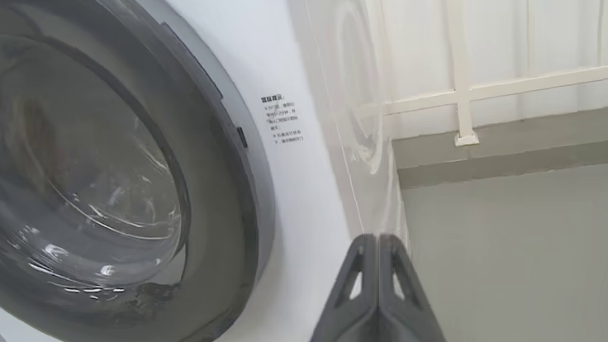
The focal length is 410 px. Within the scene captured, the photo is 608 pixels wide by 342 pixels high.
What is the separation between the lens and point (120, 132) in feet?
1.597

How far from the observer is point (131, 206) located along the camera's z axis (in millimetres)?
538

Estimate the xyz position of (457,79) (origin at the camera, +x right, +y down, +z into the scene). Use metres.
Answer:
(0.445, -0.269, 1.173)

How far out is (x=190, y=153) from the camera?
372mm

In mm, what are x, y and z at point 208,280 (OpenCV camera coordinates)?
(-99, 114, 432)

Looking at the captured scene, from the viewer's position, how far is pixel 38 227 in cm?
56.6

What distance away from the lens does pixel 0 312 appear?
627 millimetres

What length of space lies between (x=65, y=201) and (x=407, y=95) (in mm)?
990

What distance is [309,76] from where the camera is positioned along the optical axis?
1.211ft

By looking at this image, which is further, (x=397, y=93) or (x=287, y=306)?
(x=397, y=93)

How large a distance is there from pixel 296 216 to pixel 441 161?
2.802 feet

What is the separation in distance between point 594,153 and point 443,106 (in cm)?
46.0

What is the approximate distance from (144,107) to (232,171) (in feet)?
0.304

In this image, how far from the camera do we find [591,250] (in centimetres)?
73.0

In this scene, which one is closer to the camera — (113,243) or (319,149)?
(319,149)

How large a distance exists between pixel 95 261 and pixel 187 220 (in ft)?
0.736

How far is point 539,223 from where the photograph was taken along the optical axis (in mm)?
864

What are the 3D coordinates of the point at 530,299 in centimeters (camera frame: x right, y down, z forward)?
(40.8, 23.2, 67.0)

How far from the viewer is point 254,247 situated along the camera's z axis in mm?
387

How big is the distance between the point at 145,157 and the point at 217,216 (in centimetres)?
15.5

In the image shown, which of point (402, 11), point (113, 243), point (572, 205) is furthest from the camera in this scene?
point (402, 11)

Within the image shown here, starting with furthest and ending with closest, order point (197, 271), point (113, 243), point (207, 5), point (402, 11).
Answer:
point (402, 11) > point (113, 243) > point (197, 271) > point (207, 5)

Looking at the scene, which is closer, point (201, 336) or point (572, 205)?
point (201, 336)
